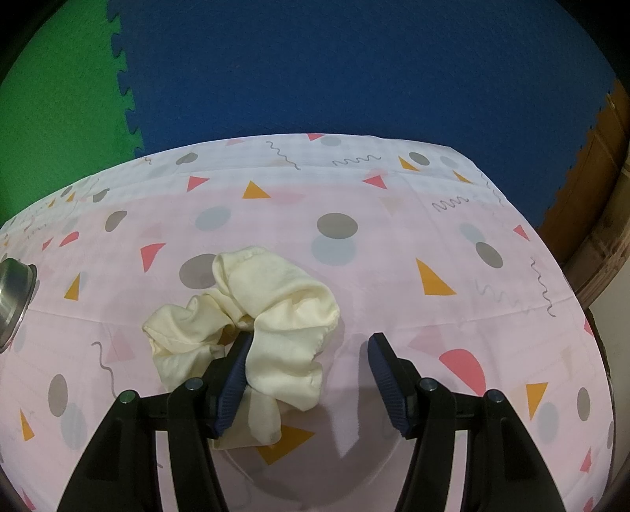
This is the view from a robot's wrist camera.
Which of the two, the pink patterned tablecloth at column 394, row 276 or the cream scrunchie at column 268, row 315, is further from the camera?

pink patterned tablecloth

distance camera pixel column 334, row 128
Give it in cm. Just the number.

31.0

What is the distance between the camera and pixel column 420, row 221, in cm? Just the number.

19.4

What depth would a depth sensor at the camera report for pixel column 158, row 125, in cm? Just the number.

26.6

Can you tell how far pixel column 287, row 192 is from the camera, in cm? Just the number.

21.2

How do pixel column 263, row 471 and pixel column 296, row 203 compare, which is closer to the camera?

pixel column 263, row 471

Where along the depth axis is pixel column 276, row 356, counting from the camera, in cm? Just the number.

9.4

